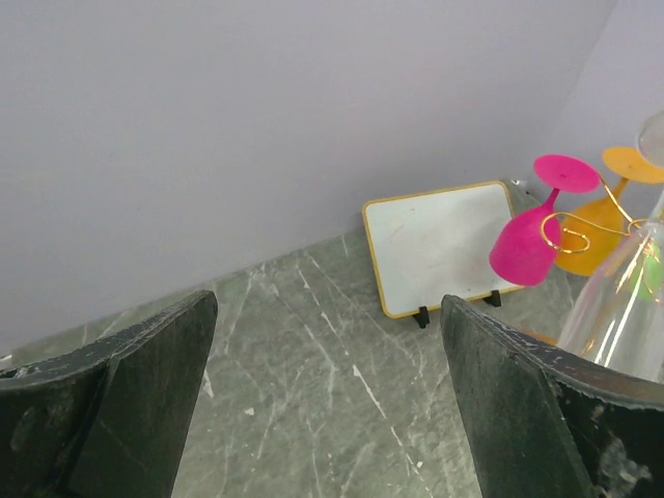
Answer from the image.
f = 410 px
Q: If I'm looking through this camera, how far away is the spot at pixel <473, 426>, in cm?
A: Estimated at 11.3 centimeters.
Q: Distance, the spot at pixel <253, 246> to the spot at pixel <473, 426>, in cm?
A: They're about 68.3 centimeters apart.
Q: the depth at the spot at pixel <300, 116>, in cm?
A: Its depth is about 61.7 centimeters.
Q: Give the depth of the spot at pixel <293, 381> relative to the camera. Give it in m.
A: 0.650 meters, roughly.
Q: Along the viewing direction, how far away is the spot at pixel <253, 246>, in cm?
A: Estimated at 76.7 centimeters.
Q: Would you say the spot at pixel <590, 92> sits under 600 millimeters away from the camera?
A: no
